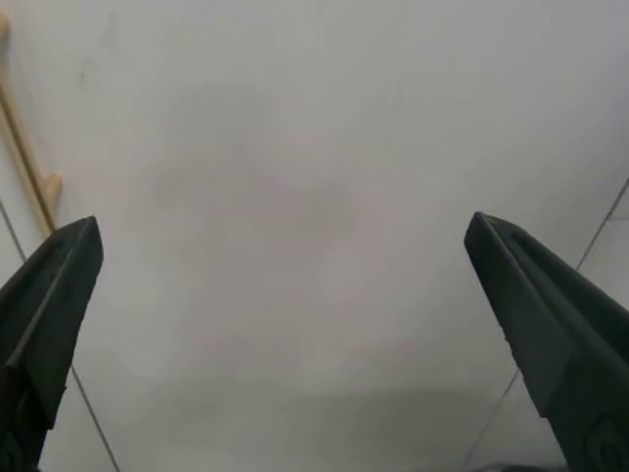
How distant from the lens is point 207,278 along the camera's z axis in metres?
0.330

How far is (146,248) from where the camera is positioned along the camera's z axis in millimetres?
305

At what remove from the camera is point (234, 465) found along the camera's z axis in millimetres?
528

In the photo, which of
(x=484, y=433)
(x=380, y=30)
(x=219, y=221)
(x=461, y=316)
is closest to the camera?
(x=380, y=30)

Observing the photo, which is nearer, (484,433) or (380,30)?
(380,30)

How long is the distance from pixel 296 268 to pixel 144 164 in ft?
0.408

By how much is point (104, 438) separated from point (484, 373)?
371mm

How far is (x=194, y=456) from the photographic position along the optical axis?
1.647 feet

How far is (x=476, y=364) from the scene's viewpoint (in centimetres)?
44.0

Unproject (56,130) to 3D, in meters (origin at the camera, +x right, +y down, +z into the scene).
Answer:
(-0.136, -0.056, 0.243)

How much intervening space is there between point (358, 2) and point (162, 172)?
13.3 cm

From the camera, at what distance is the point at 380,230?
0.322 meters

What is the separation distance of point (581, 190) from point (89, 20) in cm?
29.7

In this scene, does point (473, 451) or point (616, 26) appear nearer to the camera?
point (616, 26)

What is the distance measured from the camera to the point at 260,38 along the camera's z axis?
0.231 metres

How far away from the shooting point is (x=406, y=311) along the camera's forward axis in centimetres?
38.0

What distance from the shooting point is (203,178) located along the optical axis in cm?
27.7

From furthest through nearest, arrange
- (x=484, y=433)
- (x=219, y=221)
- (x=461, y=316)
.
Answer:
(x=484, y=433) > (x=461, y=316) > (x=219, y=221)

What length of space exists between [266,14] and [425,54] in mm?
81

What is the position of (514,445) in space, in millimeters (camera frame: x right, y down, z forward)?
(221, 235, 562)

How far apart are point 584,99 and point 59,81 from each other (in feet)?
0.900

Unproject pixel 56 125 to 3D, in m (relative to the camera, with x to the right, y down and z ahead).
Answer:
(-0.135, -0.058, 0.241)

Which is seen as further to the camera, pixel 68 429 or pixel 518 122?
pixel 68 429
